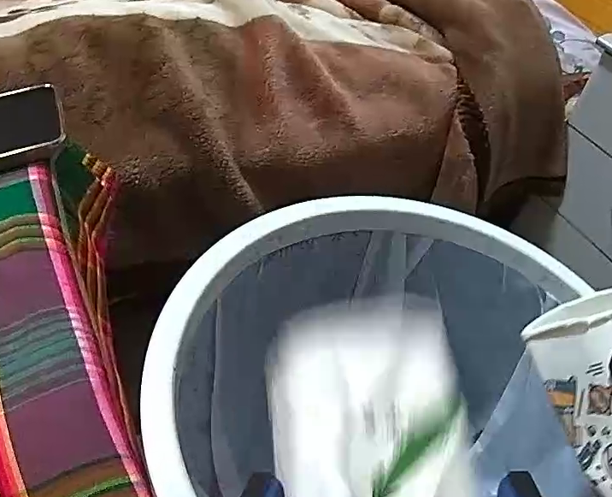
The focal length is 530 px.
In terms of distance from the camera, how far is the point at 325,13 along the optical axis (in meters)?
0.678

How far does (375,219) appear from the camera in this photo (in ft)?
0.902

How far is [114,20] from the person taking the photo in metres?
0.506

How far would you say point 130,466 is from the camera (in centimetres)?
15.8

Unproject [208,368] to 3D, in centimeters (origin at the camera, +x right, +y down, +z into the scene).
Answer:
(-4.3, 5.0, 21.9)

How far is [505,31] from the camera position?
0.646 metres

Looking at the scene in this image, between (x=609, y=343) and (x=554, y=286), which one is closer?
(x=609, y=343)

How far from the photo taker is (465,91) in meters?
0.653

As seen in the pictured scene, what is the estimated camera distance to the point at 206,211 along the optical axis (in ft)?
1.738

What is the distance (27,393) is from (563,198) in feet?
2.619

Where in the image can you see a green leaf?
(420,445)

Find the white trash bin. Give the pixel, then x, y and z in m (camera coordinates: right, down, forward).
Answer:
[197, 331], at (-0.044, 0.032, 0.206)

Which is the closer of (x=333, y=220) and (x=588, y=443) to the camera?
(x=588, y=443)

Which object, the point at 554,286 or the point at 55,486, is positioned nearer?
the point at 55,486

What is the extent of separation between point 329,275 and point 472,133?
0.458 m

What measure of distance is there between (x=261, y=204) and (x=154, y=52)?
202mm

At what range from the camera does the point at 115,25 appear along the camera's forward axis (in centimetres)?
50.3

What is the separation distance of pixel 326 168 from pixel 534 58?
34.8 cm

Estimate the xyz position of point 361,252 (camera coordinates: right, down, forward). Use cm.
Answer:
(2.9, 0.2, 28.2)
